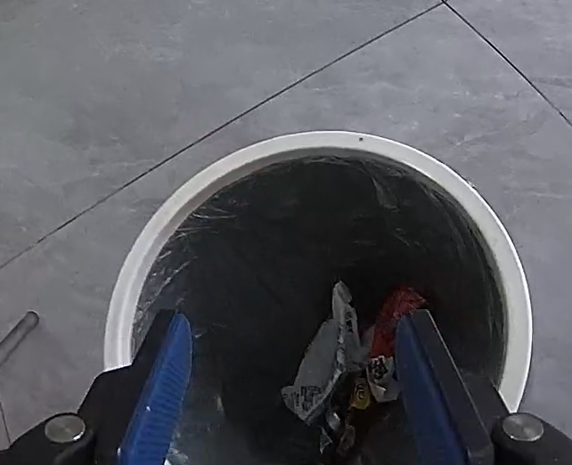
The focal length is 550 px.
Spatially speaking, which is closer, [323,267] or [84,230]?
[323,267]

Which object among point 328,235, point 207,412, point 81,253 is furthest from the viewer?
point 81,253

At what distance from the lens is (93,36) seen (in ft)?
2.91

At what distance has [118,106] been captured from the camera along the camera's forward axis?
2.600 feet

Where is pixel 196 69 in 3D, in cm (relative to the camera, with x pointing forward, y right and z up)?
(77.7, -13.3, 23.9)

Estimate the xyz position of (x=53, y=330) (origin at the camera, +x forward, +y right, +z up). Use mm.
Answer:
(658, -300, -131)

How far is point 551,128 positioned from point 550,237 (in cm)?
14.1

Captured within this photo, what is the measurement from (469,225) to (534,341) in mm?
268

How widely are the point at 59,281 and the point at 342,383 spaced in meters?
0.42

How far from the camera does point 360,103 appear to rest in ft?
2.21

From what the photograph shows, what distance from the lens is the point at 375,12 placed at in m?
0.73

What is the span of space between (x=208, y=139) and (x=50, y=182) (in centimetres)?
26.0

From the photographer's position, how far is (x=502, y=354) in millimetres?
272

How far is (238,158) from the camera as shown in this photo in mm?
355

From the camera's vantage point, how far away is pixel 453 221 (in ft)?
1.04

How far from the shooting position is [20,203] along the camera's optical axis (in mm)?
768

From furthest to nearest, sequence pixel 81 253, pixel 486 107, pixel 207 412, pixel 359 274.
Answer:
1. pixel 81 253
2. pixel 486 107
3. pixel 359 274
4. pixel 207 412

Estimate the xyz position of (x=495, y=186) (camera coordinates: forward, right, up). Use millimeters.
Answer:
(580, 234, 48)

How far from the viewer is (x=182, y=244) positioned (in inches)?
14.32

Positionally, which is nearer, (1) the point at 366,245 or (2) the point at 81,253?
(1) the point at 366,245

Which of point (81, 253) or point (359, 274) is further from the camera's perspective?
point (81, 253)

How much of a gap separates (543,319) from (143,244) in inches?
15.56

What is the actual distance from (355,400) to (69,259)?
435 mm
